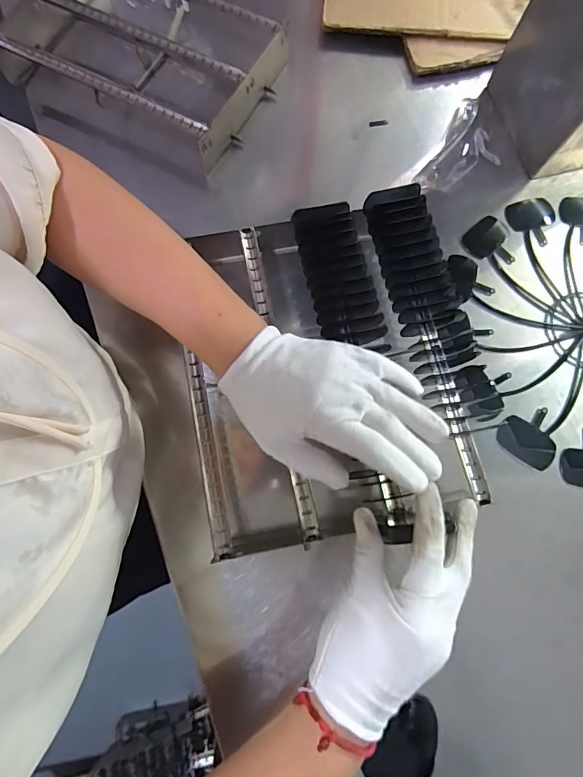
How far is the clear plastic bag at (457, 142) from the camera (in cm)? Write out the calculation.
Edges: (480, 100), (423, 191)
Physical size ~ 13.1 cm
Apparent size = sqrt((480 - 423)**2 + (191 - 100)**2) = 107 px
Focal length ~ 430 px
Distance = focal length * physical size / apparent size = 430 * 13.1 / 107 = 52.6 cm
